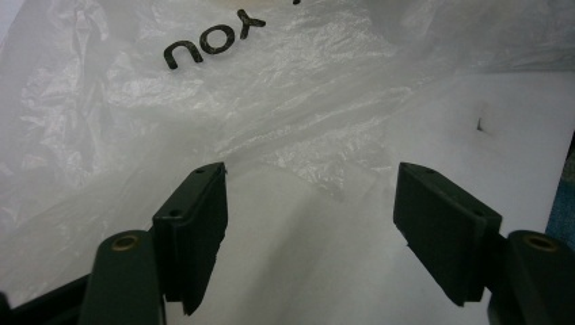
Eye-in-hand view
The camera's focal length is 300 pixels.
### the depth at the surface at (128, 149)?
18.2 centimetres

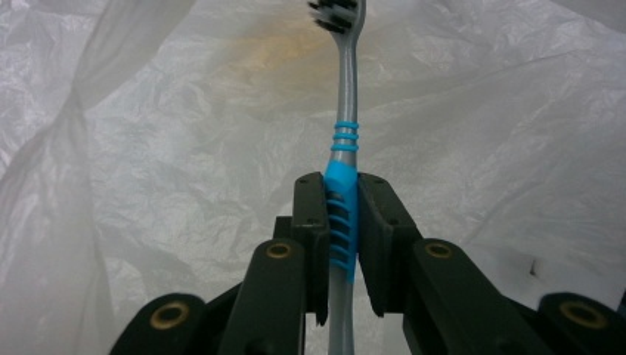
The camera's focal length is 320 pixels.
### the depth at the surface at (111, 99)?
22.9 centimetres

